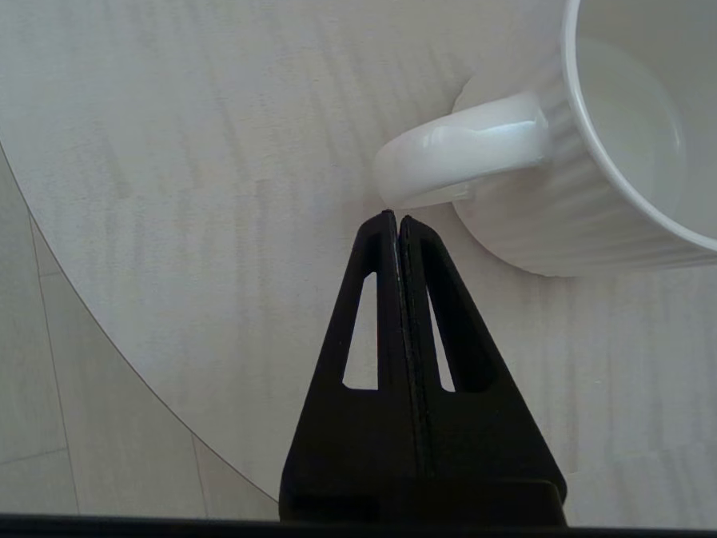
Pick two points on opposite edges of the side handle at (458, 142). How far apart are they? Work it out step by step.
Actual size ≈ 1.7 cm
Endpoints: (447, 114), (473, 181)
Size in the image = √((473 − 447)² + (181 − 114)²) = 72 px
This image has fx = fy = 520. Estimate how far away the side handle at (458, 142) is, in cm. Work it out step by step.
Distance from the camera = focal length × actual size / size in the image = 520 × 1.7 / 72 = 12.3 cm
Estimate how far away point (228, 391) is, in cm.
18.6
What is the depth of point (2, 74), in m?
0.184
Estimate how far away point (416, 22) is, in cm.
21.1
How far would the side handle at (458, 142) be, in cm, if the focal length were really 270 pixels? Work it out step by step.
Distance from the camera = focal length × actual size / size in the image = 270 × 1.7 / 72 = 6.4 cm
